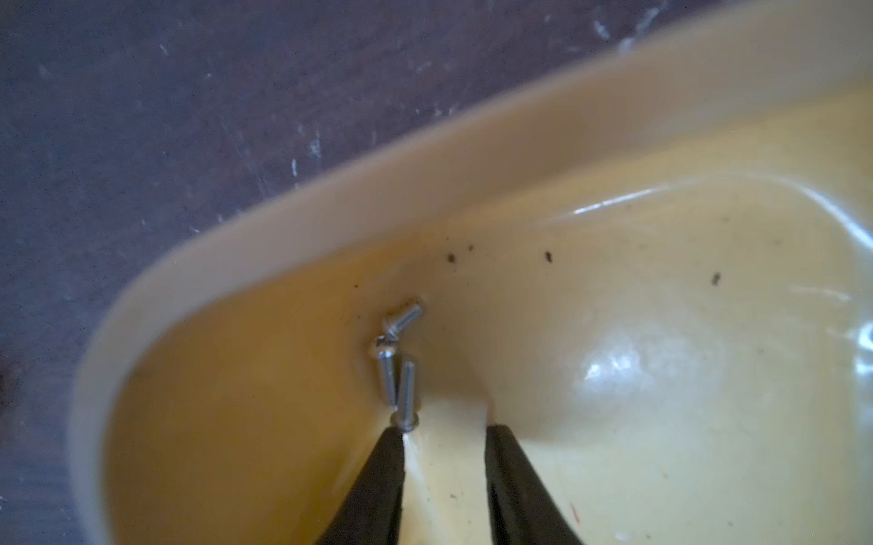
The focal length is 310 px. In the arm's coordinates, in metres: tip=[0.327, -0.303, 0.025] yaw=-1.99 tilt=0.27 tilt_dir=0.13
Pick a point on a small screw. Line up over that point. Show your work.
Small screw: at (404, 418)
Where the gripper would land: (442, 425)
Error right in the picture ≈ -0.012 m
Error up in the picture ≈ 0.001 m
Picture right, in the arm's axes = (cos(yaw), sin(yaw)) = (cos(-1.99), sin(-1.99)) = (-0.407, -0.913)
Picture up, in the arm's axes = (-sin(yaw), cos(yaw)) = (0.913, -0.407)
Move = error right × picture right + error up × picture up = -0.012 × (-0.407, -0.913) + 0.001 × (0.913, -0.407) = (0.006, 0.011) m
Target = tip + move = (0.327, -0.303) + (0.006, 0.011) = (0.333, -0.292) m
Distance to move = √(0.006² + 0.011²) = 0.013 m
Already lined up (within 0.02 m)? 0.013 < 0.02, so yes
